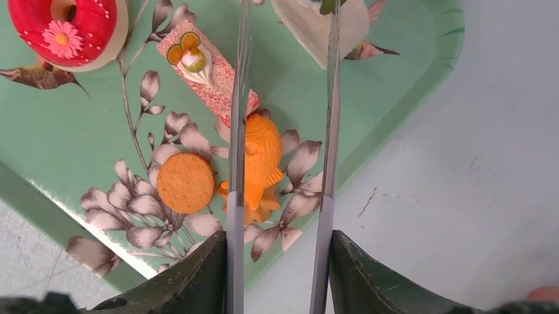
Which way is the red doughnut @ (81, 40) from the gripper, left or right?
Left
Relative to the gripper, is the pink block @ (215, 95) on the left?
Yes
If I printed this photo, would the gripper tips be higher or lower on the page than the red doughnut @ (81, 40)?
Lower
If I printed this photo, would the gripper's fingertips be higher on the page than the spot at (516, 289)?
Yes
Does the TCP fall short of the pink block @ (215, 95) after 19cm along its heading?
No
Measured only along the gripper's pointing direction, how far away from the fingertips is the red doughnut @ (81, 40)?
About 123mm
